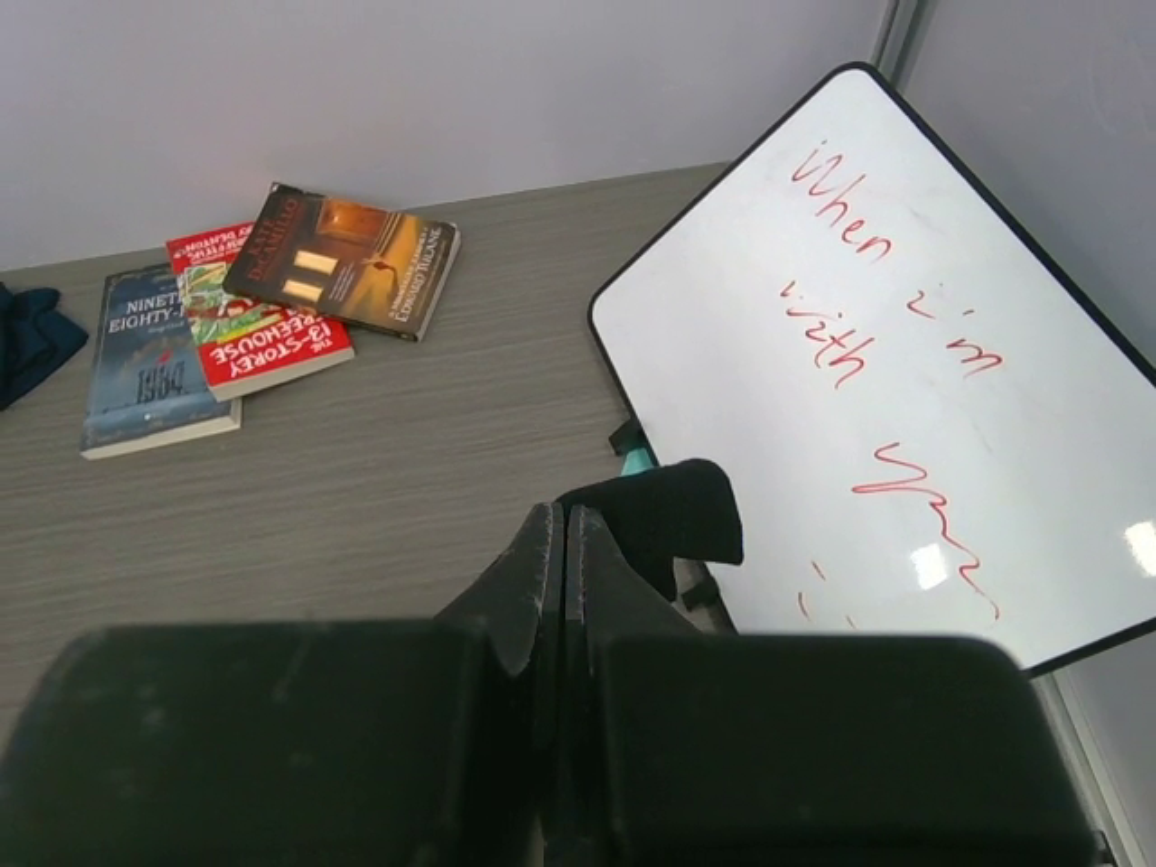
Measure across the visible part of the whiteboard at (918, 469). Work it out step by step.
Real size: about 41.3 cm
Endpoints: (681, 214), (1087, 651)
Apparent size = sqrt((1087 - 681)^2 + (651 - 214)^2) = 596 px
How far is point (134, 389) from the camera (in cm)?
66.0
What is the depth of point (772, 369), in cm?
51.6
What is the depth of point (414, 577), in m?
0.573
